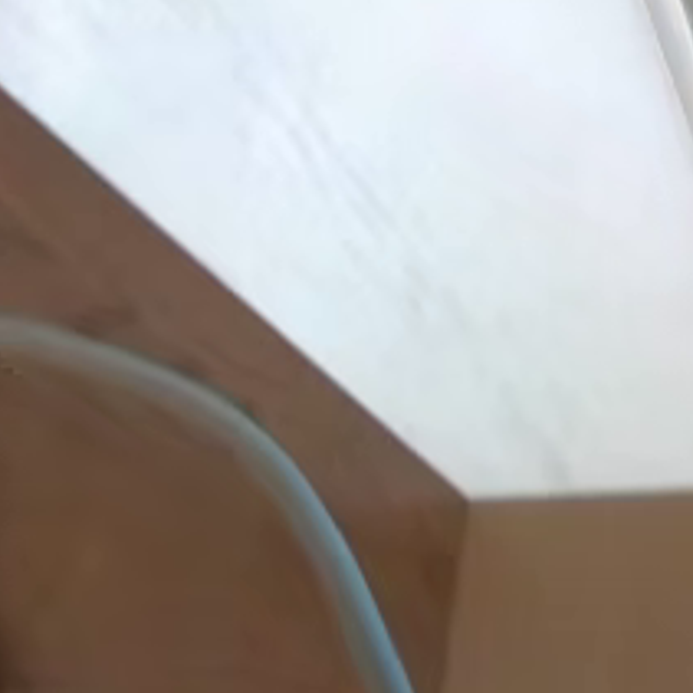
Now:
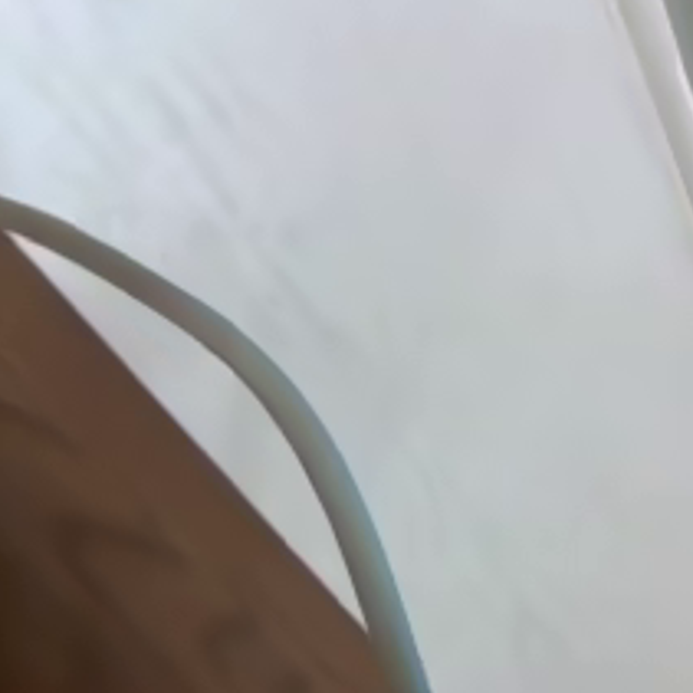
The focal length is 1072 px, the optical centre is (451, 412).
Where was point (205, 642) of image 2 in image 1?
[81, 334]
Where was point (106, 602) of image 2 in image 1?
out of view
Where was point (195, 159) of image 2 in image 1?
out of view
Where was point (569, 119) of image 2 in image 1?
out of view
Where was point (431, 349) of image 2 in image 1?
out of view
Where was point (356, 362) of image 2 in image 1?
[197, 7]
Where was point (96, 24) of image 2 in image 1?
out of view
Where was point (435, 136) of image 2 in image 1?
out of view
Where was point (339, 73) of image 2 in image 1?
out of view
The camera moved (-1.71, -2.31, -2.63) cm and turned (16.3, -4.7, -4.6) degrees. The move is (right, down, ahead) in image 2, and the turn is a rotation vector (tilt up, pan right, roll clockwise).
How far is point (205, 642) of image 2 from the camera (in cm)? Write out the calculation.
Match in image 1: (81, 334)
Lens distortion: small
With the camera's turn undone = (81, 334) rotated by (-16.3, 4.7, 4.6) degrees = (167, 614)
Disparity in x = 167 - 205 = -38 px
Pixels from centre = 167 - 451 = -284 px
Depth = (focal length × move right - pixels from centre × move ahead) / disparity = (1072 × (-1.71) - (-284) × (-2.63)) / (-38) = (-1833.12 - 746.92) / (-38) = -2580.04 / (-38) = 67.9 cm
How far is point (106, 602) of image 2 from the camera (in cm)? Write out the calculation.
Match in image 1: out of view, so can't triangulate
Depth ≈ 60.6 cm
